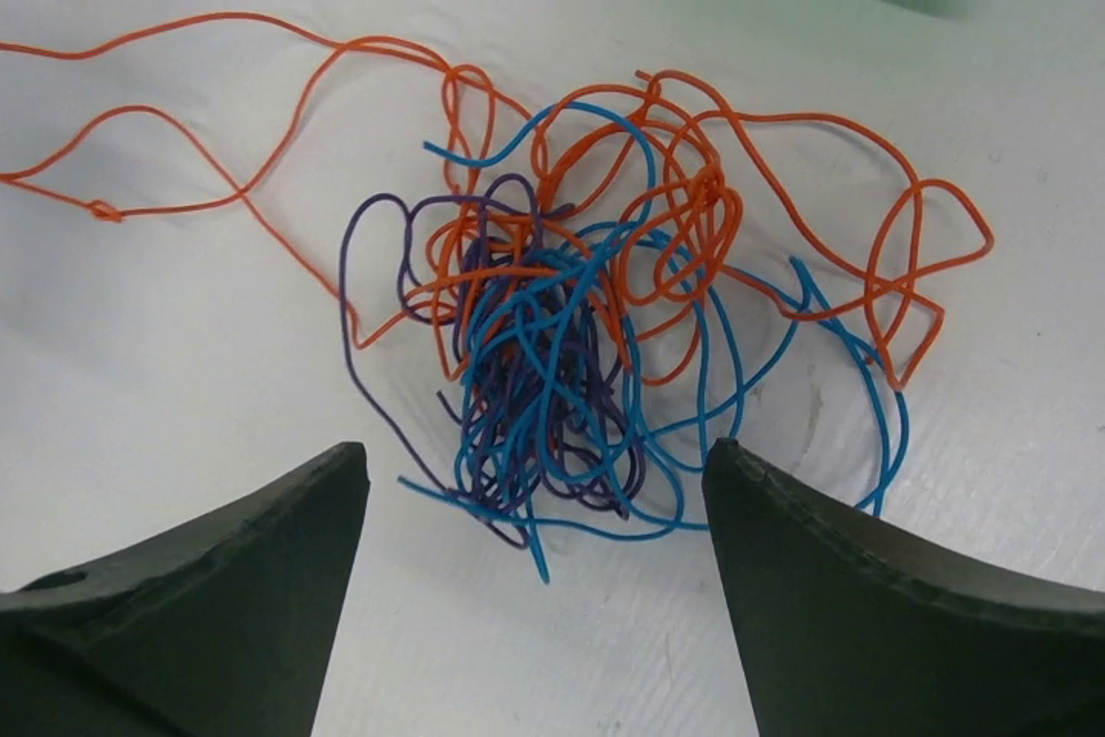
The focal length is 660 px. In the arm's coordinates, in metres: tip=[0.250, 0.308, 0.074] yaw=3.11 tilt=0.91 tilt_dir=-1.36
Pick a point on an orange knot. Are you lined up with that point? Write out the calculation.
Orange knot: pixel (103, 211)
Spot straight below the gripper: (577, 429)
Error right in the picture ≈ -0.192 m
Error up in the picture ≈ 0.079 m
Picture right, in the arm's axes = (cos(yaw), sin(yaw)) = (cos(3.11), sin(3.11)) = (-1.000, 0.032)
Picture up, in the arm's axes = (-sin(yaw), cos(yaw)) = (-0.032, -1.000)
Move = error right × picture right + error up × picture up = -0.192 × (-1.000, 0.032) + 0.079 × (-0.032, -1.000) = (0.189, -0.085) m
Target = tip + move = (0.250, 0.308) + (0.189, -0.085) = (0.439, 0.223) m
Distance to move = √(0.189² + (-0.085)²) = 0.207 m
Lined up (within 0.02 m)? 0.207 ≥ 0.02, so no
